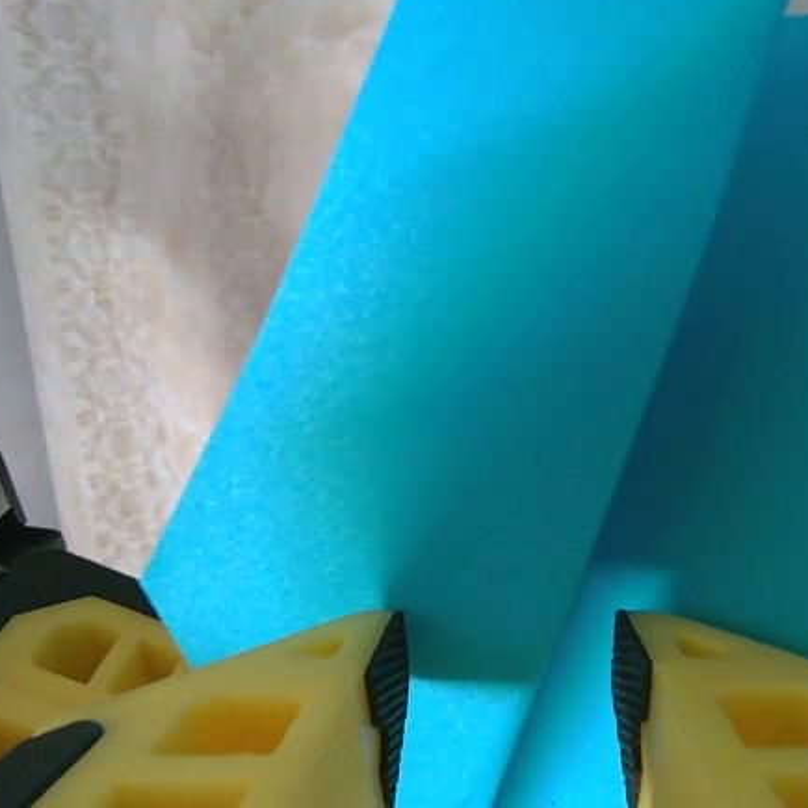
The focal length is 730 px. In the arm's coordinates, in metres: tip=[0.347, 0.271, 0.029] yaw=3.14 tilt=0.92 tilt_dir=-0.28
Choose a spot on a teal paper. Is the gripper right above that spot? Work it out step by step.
Teal paper: pixel (418, 446)
Going straight down, the gripper lands at: (512, 646)
Gap right in the picture ≈ -0.006 m
Gap up in the picture ≈ 0.027 m
Picture right, in the arm's axes = (cos(yaw), sin(yaw)) = (cos(3.14), sin(3.14)) = (-1.000, 0.002)
Picture up, in the arm's axes = (-sin(yaw), cos(yaw)) = (-0.002, -1.000)
Move = gap right × picture right + gap up × picture up = -0.006 × (-1.000, 0.002) + 0.027 × (-0.002, -1.000) = (0.006, -0.027) m
Goal = tip + move = (0.347, 0.271) + (0.006, -0.027) = (0.353, 0.244) m
Length of the move = √(0.006² + (-0.027)²) = 0.028 m
Lined up (within 0.02 m)? 0.028 ≥ 0.02, so no
